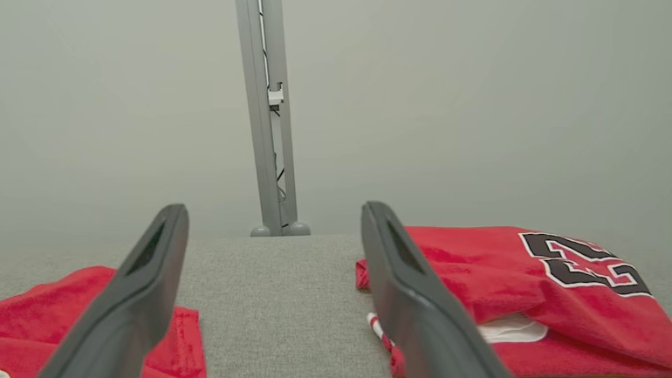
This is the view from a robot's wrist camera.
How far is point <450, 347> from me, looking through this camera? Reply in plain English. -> Estimated at 7.3 centimetres.
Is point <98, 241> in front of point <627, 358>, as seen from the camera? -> no
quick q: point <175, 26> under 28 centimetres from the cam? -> no
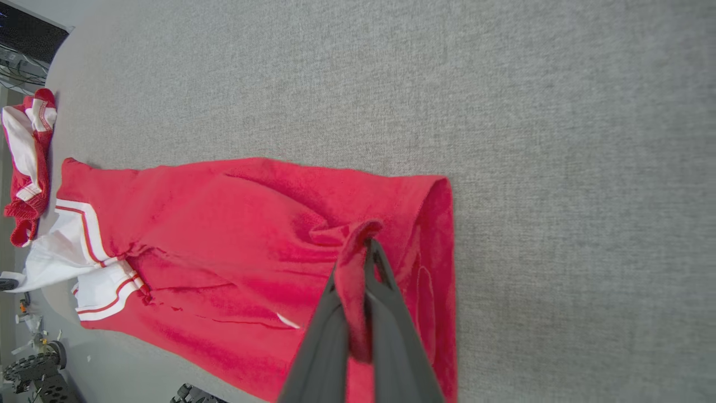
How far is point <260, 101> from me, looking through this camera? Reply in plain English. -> Estimated at 18.3 centimetres.
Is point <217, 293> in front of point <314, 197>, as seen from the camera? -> no
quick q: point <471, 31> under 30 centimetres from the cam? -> yes
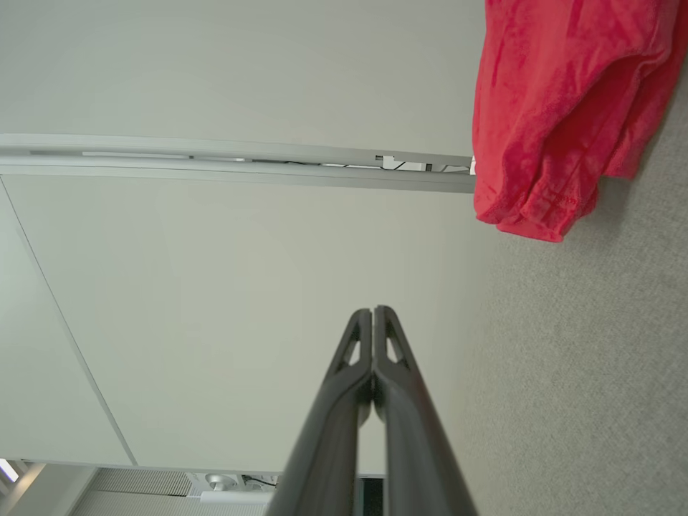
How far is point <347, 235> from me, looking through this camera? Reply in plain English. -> Estimated at 68.2 centimetres.
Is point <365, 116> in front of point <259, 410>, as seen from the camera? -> yes
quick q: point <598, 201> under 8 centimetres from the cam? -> no
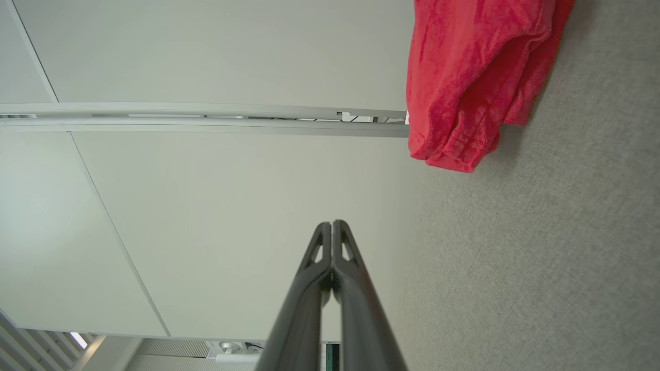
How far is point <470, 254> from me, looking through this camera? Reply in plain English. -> Estimated at 23.8 centimetres.
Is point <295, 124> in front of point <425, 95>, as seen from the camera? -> no
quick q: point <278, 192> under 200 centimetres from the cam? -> yes
